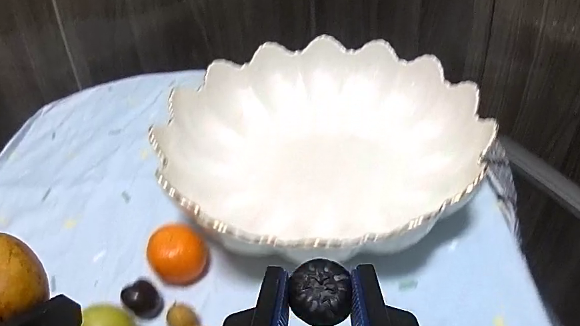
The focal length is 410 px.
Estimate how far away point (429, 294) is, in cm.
27.0
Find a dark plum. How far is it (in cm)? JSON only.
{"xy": [141, 298], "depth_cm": 25.5}
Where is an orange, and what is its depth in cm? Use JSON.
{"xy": [177, 255], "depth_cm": 27.4}
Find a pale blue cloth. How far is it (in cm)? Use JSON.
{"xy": [79, 165], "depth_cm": 39.4}
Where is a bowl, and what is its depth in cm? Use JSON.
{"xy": [206, 138], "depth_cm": 37.9}
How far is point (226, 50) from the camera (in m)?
0.687
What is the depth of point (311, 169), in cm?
37.6
